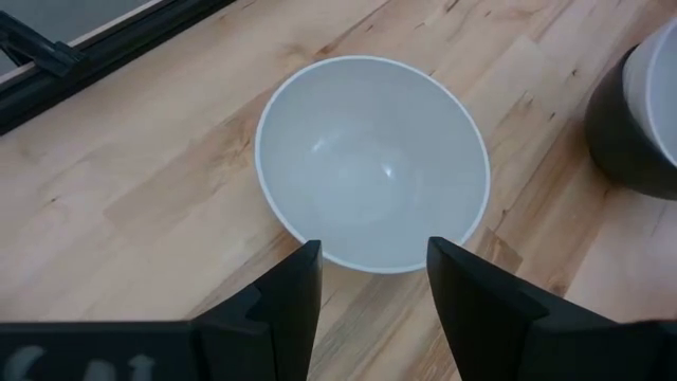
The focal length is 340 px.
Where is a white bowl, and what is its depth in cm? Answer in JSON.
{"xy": [372, 160], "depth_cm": 28.4}
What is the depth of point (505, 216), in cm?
29.9
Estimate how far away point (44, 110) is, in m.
0.259
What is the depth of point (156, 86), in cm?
28.4
